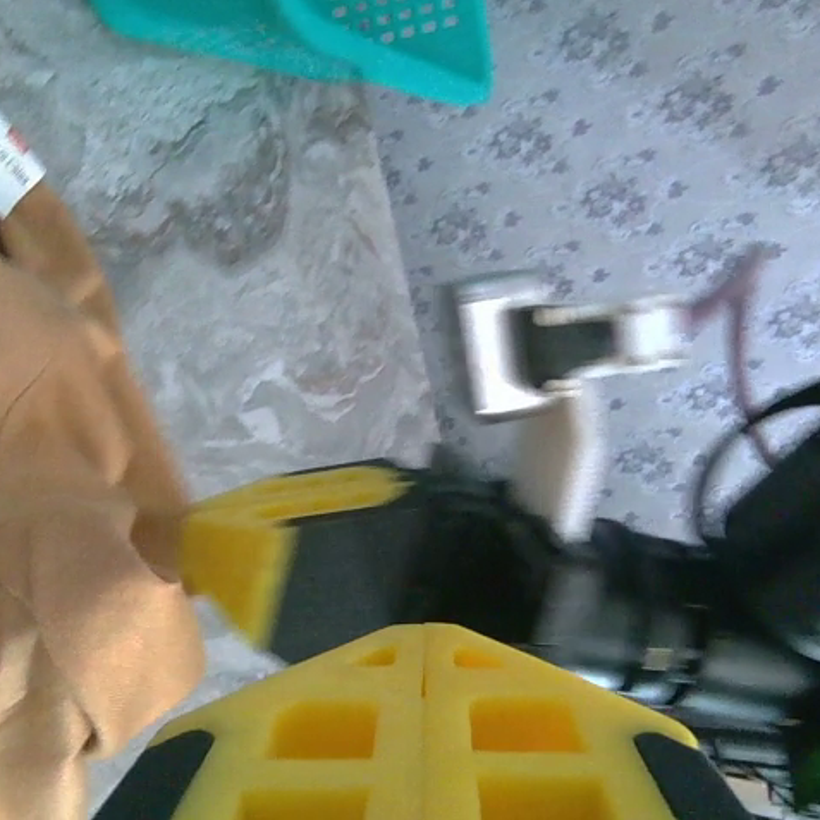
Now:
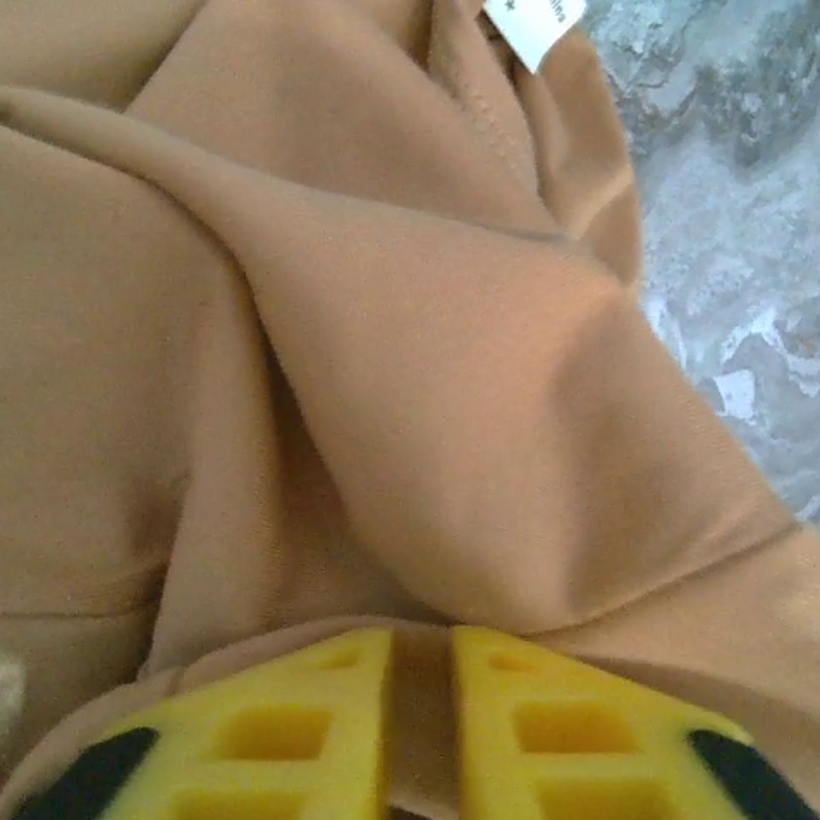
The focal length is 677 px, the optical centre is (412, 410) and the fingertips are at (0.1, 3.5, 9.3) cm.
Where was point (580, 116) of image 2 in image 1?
[54, 241]
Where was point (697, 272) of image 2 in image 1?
[202, 340]
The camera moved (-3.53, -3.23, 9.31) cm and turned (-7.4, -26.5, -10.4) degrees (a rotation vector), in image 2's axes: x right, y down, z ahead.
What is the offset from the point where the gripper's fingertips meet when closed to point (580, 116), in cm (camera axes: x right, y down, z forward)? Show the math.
In image 1: (54, 241)
Lens distortion: small
Corrected for the turn = (54, 241) rotated by (7.4, 26.5, 10.4) degrees = (428, 137)
Shift in x = 428 − 580 = -152 px
Pixels from centre = 428 − 412 = 16 px
Depth = (focal length × move right − pixels from centre × move ahead) ÷ shift = (677 × (-3.53) − 16 × 9.31) ÷ (-152) = (-2389.81 − 148.96) ÷ (-152) = -2538.77 ÷ (-152) = 16.7 cm
Right of the camera = (x − centre x) × depth ÷ focal length = (580 − 412) × 16.7 ÷ 677 = 4.1 cm
Down from the camera = (y − centre y) × depth ÷ focal length = (116 − 410) × 16.7 ÷ 677 = -7.3 cm
From the fingertips = (right, down, depth) − fingertips = (4.1, -7.3, 16.7) − (0.1, 3.5, 9.3) = (4.0, -10.8, 7.4) cm
Between the fingers? no
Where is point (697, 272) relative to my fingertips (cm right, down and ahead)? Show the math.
In image 1: (202, 340)
Lens distortion: small
Corrected for the turn = (202, 340) rotated by (7.4, 26.5, 10.4) degrees = (544, 244)
Shift in x = 544 − 697 = -153 px
Pixels from centre = 544 − 412 = 132 px
Depth = (focal length × move right − pixels from centre × move ahead) ÷ shift = (677 × (-3.53) − 132 × 9.31) ÷ (-153) = (-2389.81 − 1228.92) ÷ (-153) = -3618.73 ÷ (-153) = 23.7 cm
Right of the camera = (x − centre x) × depth ÷ focal length = (697 − 412) × 23.7 ÷ 677 = 10.0 cm
Down from the camera = (y − centre y) × depth ÷ focal length = (272 − 410) × 23.7 ÷ 677 = -4.8 cm
From the fingertips = (right, down, depth) − fingertips = (10.0, -4.8, 23.7) − (0.1, 3.5, 9.3) = (9.9, -8.3, 14.4) cm
Between the fingers? no
